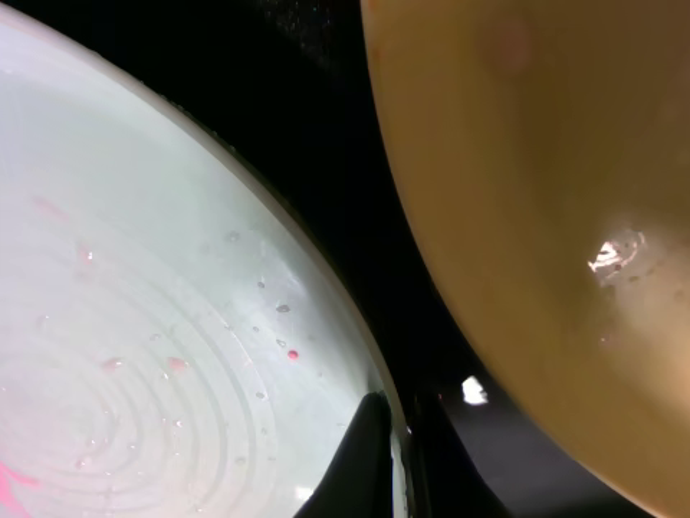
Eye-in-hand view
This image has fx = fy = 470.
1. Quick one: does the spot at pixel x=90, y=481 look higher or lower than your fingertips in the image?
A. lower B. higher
A.
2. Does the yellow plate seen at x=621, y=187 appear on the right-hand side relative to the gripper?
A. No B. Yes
B.
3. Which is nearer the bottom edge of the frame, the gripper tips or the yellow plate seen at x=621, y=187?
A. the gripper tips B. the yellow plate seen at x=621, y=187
A.
